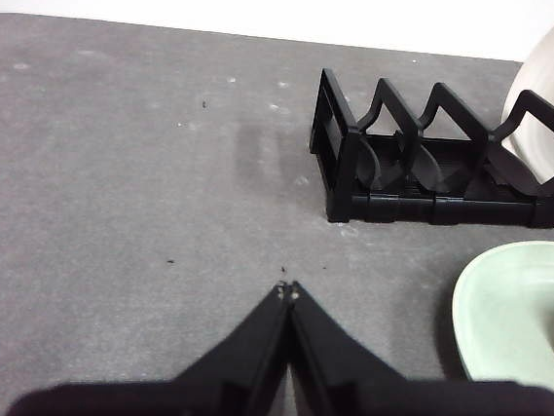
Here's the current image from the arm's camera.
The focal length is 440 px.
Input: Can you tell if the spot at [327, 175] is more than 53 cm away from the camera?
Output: No.
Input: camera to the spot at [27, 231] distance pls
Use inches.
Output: 11.5 in.
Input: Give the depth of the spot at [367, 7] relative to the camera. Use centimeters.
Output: 67.9 cm.
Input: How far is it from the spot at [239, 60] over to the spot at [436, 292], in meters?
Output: 0.430 m.
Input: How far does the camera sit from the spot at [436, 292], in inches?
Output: 11.2 in.
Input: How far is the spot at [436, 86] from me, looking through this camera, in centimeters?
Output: 39.1 cm.
